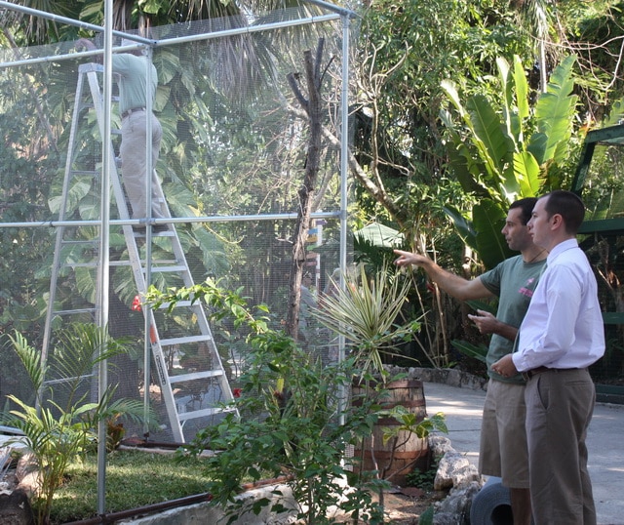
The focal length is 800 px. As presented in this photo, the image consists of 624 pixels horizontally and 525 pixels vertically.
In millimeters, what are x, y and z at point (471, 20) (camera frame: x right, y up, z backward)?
(2293, 3484, -11547)

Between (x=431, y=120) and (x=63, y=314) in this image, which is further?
(x=431, y=120)

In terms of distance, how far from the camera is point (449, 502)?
15.4 ft

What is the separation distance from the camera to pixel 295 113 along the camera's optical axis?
17.9 ft

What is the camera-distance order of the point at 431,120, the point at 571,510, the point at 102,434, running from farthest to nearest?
the point at 431,120, the point at 102,434, the point at 571,510

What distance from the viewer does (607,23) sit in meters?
11.9

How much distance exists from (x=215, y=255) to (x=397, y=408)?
2156 millimetres

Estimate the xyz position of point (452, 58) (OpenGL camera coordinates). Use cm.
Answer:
(177, 257, -1010)

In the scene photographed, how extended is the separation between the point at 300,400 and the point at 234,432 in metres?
0.57

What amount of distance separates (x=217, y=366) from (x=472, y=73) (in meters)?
6.16

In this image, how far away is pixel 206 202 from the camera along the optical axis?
19.5 ft

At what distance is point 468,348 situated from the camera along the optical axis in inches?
369

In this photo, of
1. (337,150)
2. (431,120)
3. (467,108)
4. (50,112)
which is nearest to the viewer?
(337,150)

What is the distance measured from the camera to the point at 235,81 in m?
5.82

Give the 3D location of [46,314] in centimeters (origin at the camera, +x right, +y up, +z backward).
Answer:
(-207, -41, -626)

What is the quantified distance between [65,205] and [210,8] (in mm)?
5948

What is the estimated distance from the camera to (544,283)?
346cm

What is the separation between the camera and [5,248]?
21.5 feet

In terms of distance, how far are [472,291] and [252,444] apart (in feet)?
4.91

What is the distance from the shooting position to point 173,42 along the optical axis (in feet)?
20.2

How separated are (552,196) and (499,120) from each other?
5469 millimetres

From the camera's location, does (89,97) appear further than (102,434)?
Yes

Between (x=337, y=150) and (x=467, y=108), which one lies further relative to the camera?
(x=467, y=108)
